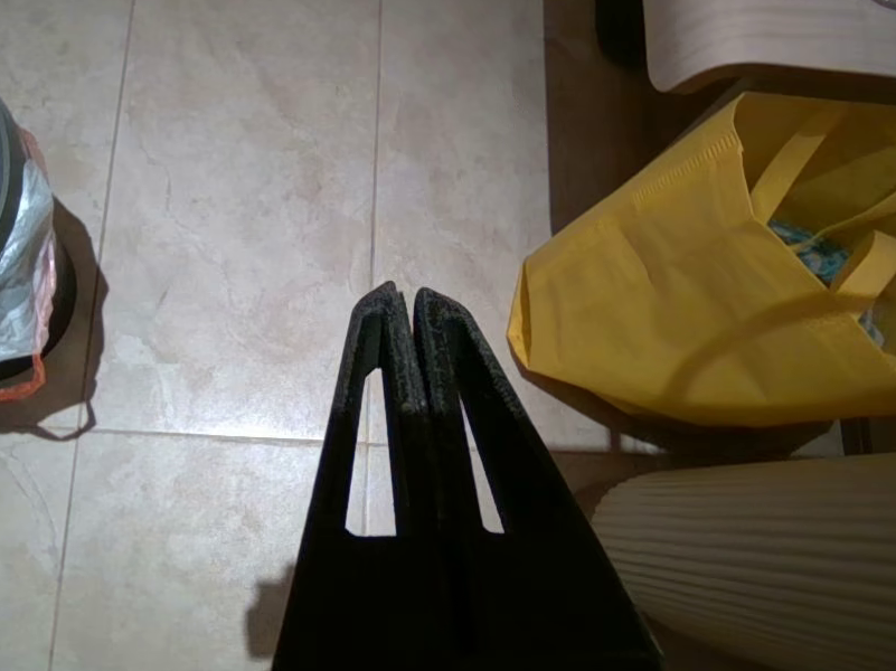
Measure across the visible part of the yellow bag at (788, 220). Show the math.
Physical span ≈ 25.1 cm
Opposite edges: (788, 96), (788, 422)
Apparent span = 422 - 96 = 326 px
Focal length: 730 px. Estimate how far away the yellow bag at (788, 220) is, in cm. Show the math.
Distance = focal length * physical span / apparent span = 730 * 25.1 / 326 = 56.2 cm
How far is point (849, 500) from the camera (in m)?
0.41
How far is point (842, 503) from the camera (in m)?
0.42
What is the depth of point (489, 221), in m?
0.86
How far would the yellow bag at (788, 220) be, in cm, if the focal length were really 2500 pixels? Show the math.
Distance = focal length * physical span / apparent span = 2500 * 25.1 / 326 = 192.5 cm
